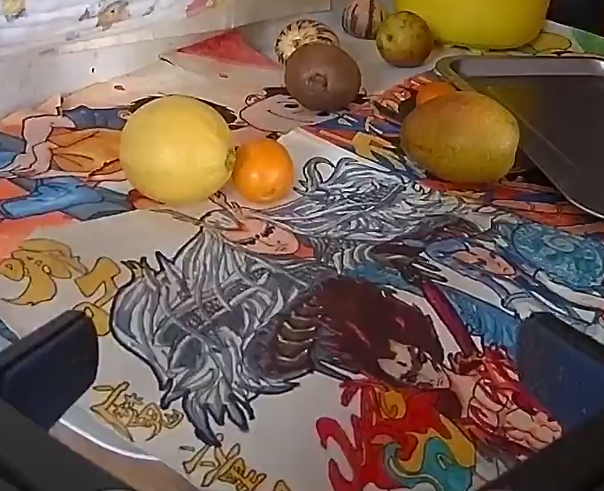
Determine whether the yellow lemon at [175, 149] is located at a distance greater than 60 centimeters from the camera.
No
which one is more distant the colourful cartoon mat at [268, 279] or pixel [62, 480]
colourful cartoon mat at [268, 279]
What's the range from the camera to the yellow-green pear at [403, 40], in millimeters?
564
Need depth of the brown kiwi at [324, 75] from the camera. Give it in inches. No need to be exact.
18
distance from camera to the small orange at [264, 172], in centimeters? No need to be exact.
33
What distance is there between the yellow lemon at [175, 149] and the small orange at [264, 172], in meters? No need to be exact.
0.05
